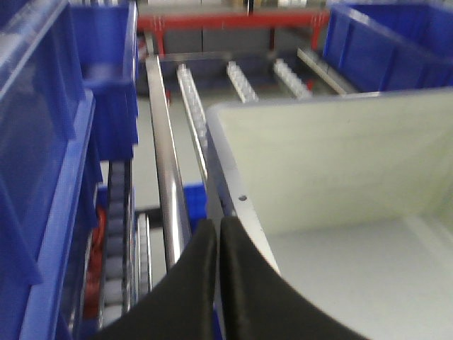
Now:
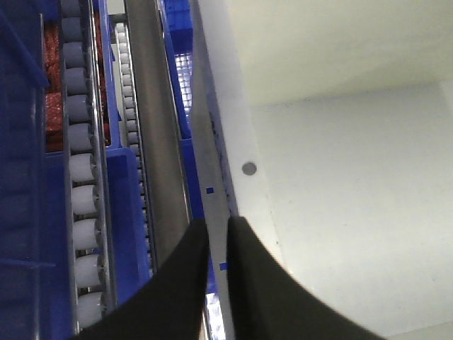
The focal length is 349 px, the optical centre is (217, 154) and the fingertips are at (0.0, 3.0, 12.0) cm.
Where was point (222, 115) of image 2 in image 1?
[226, 178]
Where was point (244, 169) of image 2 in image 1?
[239, 198]
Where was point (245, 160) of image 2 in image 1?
[240, 194]
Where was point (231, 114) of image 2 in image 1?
[231, 176]
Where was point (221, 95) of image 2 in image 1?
[225, 168]
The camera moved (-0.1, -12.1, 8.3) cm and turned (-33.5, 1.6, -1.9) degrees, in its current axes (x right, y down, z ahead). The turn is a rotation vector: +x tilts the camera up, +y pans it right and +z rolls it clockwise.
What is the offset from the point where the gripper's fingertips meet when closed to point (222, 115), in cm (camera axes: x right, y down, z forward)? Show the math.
In image 1: (226, 178)
Lens distortion: small
With the camera's turn undone = (226, 178) rotated by (33.5, -1.6, 1.9) degrees = (219, -44)
Parallax in y = -44 - 115 = -159 px
Pixels from centre = -44 - 154 = -198 px
Depth = (focal length * move down - pixels from centre * move ahead) / parallax = (349 * (-12.1) - (-198) * 8.3) / (-159) = (-4222.9 - (-1643.4)) / (-159) = -2579.5 / (-159) = 16.2 cm
Right of the camera = (x - centre x) * depth / focal length = (222 - 217) * 16.2 / 349 = 0.2 cm
Down from the camera = (y - centre y) * depth / focal length = (115 - 154) * 16.2 / 349 = -1.8 cm
Offset = (right, down, depth) - fingertips = (0.2, -1.8, 16.2) - (0.0, 3.0, 12.0) = (0.2, -4.8, 4.2) cm
Between the fingers? no
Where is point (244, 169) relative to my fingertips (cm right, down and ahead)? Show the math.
In image 1: (239, 198)
Lens distortion: small
With the camera's turn undone = (239, 198) rotated by (33.5, -1.6, 1.9) degrees = (233, -18)
Parallax in y = -18 - 169 = -187 px
Pixels from centre = -18 - 154 = -172 px
Depth = (focal length * move down - pixels from centre * move ahead) / parallax = (349 * (-12.1) - (-172) * 8.3) / (-187) = (-4222.9 - (-1427.6)) / (-187) = -2795.3 / (-187) = 14.9 cm
Right of the camera = (x - centre x) * depth / focal length = (244 - 217) * 14.9 / 349 = 1.2 cm
Down from the camera = (y - centre y) * depth / focal length = (169 - 154) * 14.9 / 349 = 0.6 cm
Offset = (right, down, depth) - fingertips = (1.2, 0.6, 14.9) - (0.0, 3.0, 12.0) = (1.2, -2.4, 2.9) cm
Between the fingers? no
